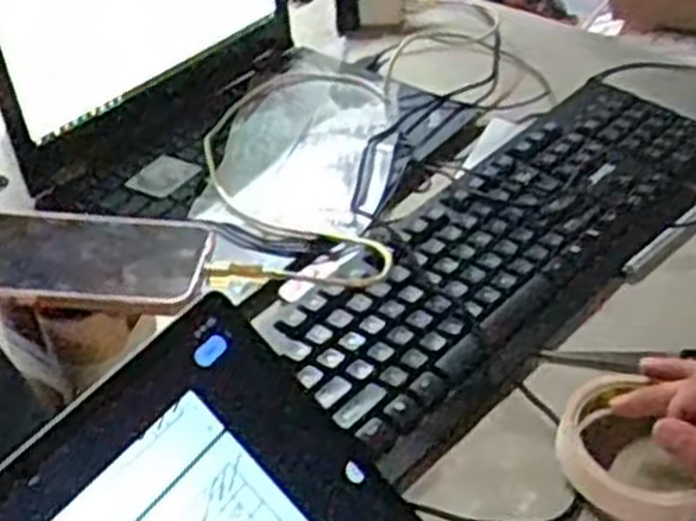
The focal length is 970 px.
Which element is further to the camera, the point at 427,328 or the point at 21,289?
the point at 427,328

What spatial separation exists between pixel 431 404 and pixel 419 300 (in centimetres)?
8.3

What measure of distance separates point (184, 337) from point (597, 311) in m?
0.322

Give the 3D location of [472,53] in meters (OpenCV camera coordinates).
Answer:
(0.121, -0.201, 0.941)

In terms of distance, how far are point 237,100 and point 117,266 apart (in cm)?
36.3

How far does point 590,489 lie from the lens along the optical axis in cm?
52.1

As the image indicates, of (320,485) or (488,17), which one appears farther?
(488,17)

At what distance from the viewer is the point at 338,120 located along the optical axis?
835 millimetres

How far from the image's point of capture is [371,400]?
56.6 centimetres

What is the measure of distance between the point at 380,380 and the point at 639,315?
0.192 metres

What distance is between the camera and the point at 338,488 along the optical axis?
1.498ft

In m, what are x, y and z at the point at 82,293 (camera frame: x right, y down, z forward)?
(-0.141, 0.017, 0.521)

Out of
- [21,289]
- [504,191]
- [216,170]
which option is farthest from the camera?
[216,170]

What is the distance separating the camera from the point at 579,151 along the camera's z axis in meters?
0.756

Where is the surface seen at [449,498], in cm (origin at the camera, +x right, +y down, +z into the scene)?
(5.6, 13.0, 52.9)

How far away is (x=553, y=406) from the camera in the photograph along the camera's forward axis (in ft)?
1.919

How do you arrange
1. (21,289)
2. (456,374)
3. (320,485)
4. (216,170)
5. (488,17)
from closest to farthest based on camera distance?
(320,485) < (21,289) < (456,374) < (216,170) < (488,17)

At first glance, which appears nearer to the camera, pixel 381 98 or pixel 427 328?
pixel 427 328

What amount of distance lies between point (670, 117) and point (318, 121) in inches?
11.57

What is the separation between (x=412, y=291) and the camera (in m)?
0.640

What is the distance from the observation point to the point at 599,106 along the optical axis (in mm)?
802

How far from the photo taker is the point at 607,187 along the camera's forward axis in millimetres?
725
